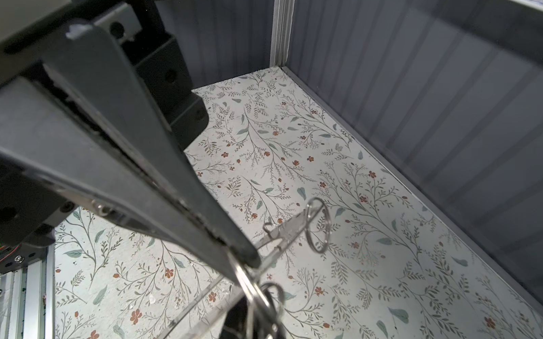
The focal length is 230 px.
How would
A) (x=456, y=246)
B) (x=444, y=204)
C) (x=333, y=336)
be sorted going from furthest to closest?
(x=444, y=204)
(x=456, y=246)
(x=333, y=336)

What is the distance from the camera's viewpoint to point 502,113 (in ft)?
1.325

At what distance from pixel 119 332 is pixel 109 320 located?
0.086 feet

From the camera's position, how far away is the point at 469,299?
16.48 inches

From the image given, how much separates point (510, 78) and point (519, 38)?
2.01 inches

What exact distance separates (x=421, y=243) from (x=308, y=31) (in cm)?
61.2

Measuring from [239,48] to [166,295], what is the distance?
0.701 metres

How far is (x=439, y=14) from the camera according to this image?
429 millimetres

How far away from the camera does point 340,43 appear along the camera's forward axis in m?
0.627

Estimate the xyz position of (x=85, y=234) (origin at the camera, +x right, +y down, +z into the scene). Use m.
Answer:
(-0.364, 0.118, 0.414)

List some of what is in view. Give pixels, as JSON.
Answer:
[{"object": "keyring", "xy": [258, 307]}]

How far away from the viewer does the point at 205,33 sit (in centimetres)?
67.1

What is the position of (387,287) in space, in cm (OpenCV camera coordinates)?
(19.9, 19.4, 41.6)

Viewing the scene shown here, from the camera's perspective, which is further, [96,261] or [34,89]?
[96,261]

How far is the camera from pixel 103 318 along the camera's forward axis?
340mm

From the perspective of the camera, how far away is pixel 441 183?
1.731 ft

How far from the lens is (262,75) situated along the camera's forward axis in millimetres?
788

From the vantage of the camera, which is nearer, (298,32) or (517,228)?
(517,228)
